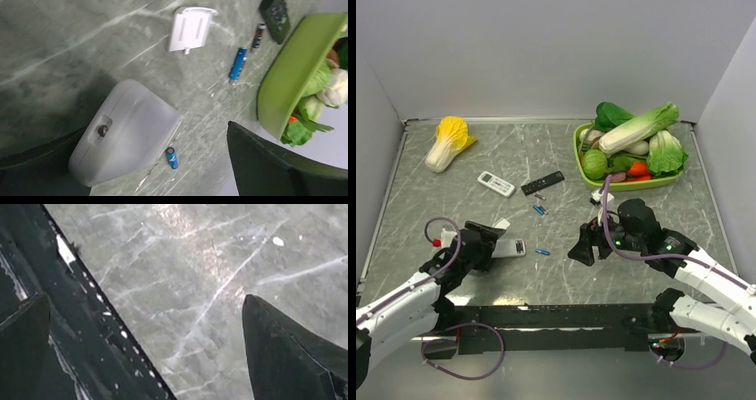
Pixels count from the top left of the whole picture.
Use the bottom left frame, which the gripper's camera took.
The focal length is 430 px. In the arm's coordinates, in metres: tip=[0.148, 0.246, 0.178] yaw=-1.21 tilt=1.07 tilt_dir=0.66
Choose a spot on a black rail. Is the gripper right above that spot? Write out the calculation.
Black rail: pixel (75, 353)
Spot straight below the gripper: (268, 302)
Gap right in the image ≈ -0.165 m
Gap up in the image ≈ -0.044 m
Image right, in the arm's axes = (cos(yaw), sin(yaw)) = (cos(-1.21), sin(-1.21)) = (0.353, -0.936)
Image up, in the arm's axes = (-sin(yaw), cos(yaw)) = (0.936, 0.353)
Move = gap right × image right + gap up × image up = -0.165 × (0.353, -0.936) + (-0.044) × (0.936, 0.353) = (-0.099, 0.139) m
Goal = tip + move = (0.148, 0.246) + (-0.099, 0.139) = (0.049, 0.385) m
Length of the move = √((-0.099)² + 0.139²) = 0.171 m
Lined up (within 0.02 m)? 0.171 ≥ 0.02, so no
